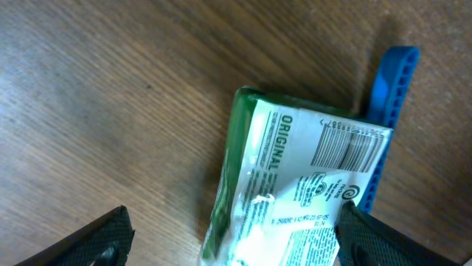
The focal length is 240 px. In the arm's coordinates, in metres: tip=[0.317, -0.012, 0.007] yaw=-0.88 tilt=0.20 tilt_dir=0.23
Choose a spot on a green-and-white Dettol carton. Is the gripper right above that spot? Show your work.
Green-and-white Dettol carton: at (304, 151)
Spot straight below the gripper: (234, 218)
Error right in the image ≈ 0.020 m
Error up in the image ≈ 0.032 m
Image right, in the arm's axes = (cos(yaw), sin(yaw)) = (cos(-0.88), sin(-0.88)) = (0.637, -0.771)
Image up, in the arm's axes = (-sin(yaw), cos(yaw)) = (0.771, 0.637)
Move = error right × image right + error up × image up = 0.020 × (0.637, -0.771) + 0.032 × (0.771, 0.637) = (0.037, 0.005) m
New position = tip + move = (0.317, -0.012) + (0.037, 0.005) = (0.354, -0.007) m
Distance to move = √(0.037² + 0.005²) = 0.037 m
Lined up (within 0.02 m)? 0.037 ≥ 0.02, so no
